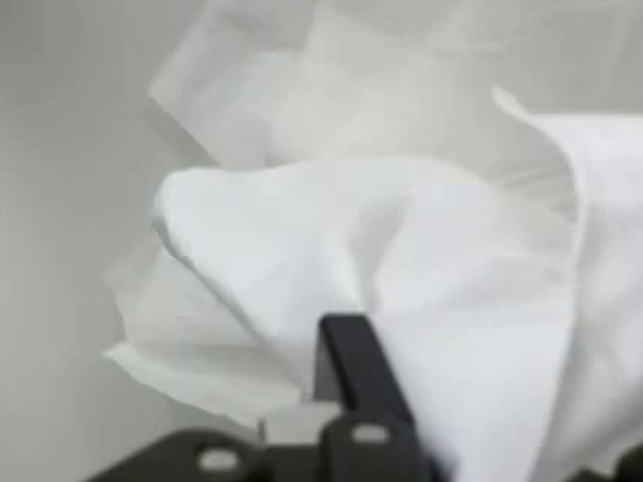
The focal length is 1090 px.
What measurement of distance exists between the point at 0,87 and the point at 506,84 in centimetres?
23.5

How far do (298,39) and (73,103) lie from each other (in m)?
0.11

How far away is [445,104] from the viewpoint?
1.342 feet

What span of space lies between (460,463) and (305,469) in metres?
0.02

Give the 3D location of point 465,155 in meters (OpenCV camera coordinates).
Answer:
(0.051, -0.031, 0.408)

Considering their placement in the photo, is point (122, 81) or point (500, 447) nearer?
point (500, 447)

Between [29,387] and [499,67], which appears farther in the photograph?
[29,387]

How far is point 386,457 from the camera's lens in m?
0.12

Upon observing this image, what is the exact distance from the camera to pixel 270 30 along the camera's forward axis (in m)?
0.44

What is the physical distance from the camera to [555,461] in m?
0.13

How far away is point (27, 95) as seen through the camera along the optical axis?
0.49m

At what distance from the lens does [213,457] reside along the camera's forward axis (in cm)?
11.8

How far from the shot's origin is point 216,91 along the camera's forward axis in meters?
0.45

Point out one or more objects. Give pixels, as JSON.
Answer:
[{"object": "held tissue", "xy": [482, 326]}]

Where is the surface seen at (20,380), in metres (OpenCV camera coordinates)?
(-0.149, 0.069, 0.525)

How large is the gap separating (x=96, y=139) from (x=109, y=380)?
114mm

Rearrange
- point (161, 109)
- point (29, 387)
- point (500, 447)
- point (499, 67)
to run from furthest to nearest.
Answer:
point (29, 387), point (161, 109), point (499, 67), point (500, 447)

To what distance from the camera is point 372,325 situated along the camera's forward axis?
16.4cm
